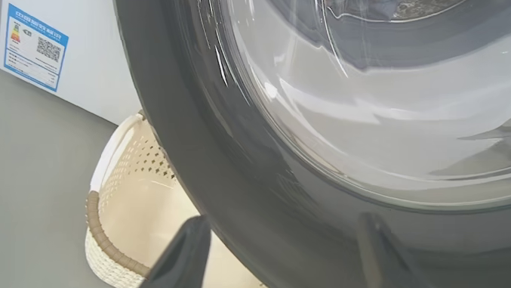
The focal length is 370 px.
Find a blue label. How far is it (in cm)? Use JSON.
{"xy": [34, 47], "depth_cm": 43.3}
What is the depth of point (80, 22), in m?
0.40
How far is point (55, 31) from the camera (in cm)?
41.3
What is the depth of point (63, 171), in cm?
46.8
